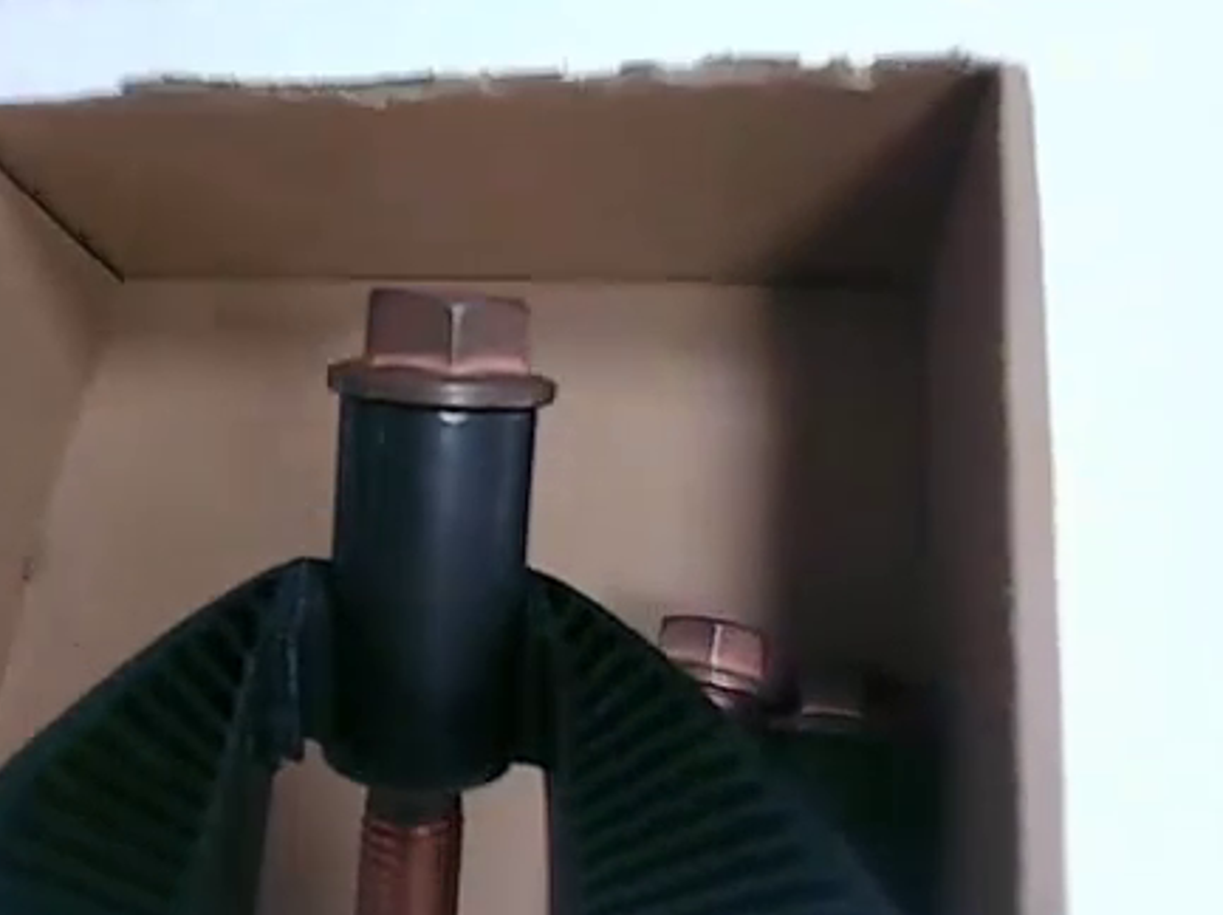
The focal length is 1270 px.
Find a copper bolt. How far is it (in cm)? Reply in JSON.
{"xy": [718, 653], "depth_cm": 16.5}
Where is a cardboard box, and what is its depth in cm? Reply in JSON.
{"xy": [775, 264], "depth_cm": 20.7}
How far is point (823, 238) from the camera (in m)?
0.199
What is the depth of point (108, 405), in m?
0.232
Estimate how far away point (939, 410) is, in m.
0.188
